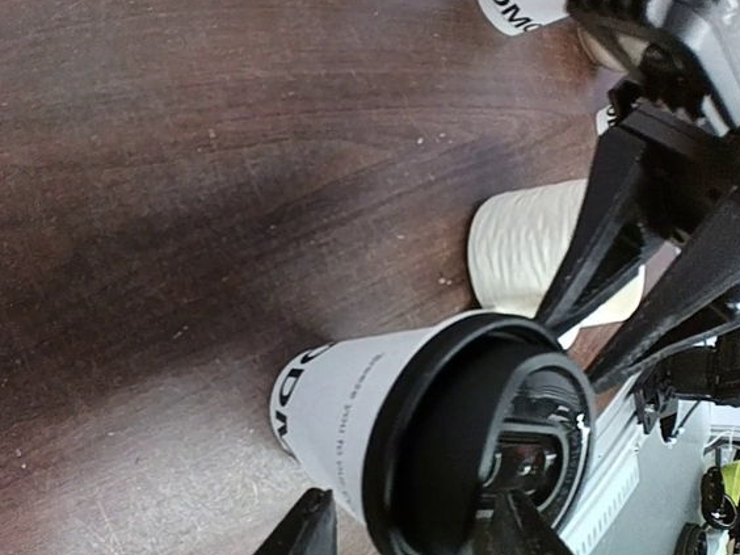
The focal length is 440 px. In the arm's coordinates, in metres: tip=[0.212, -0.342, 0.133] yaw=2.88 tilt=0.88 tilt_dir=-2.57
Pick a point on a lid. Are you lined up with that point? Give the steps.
Lid: pixel (486, 458)
Where the gripper would land if it went straight down: (387, 499)
Gap right in the picture ≈ 0.013 m
Gap up in the picture ≈ 0.012 m
Picture right, in the arm's axes = (cos(yaw), sin(yaw)) = (cos(2.88), sin(2.88)) = (-0.966, 0.259)
Picture up, in the arm's axes = (-sin(yaw), cos(yaw)) = (-0.259, -0.966)
Move = gap right × picture right + gap up × picture up = 0.013 × (-0.966, 0.259) + 0.012 × (-0.259, -0.966) = (-0.016, -0.008) m
Goal = tip + move = (0.212, -0.342) + (-0.016, -0.008) = (0.196, -0.350) m
Length of the move = √((-0.016)² + (-0.008)²) = 0.018 m
Lined up (within 0.02 m)? 0.018 < 0.02, so yes
